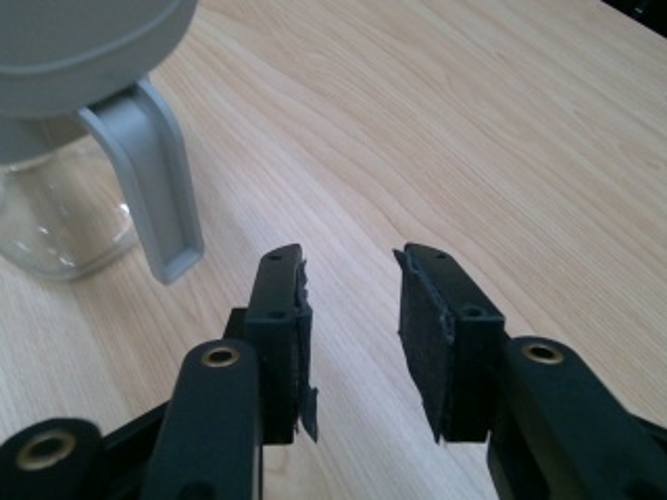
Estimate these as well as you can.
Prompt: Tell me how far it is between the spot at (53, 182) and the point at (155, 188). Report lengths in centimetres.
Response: 11.6

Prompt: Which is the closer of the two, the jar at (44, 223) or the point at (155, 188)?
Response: point at (155, 188)

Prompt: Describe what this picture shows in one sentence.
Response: A black two-fingered gripper is open above a light wood-grain surface, with a clear container that has a grey top and handle at the upper left.

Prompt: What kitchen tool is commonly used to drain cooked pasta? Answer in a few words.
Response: A colander.

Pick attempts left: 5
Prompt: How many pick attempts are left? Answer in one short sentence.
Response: There are 5 pick attempts left.

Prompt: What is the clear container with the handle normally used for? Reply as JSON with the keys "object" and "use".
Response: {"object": "clear container with a handle", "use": "holding and pouring liquids or other contents"}

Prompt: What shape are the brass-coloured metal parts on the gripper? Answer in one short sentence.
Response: They are round rings.

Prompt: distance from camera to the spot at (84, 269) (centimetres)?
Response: 18.8

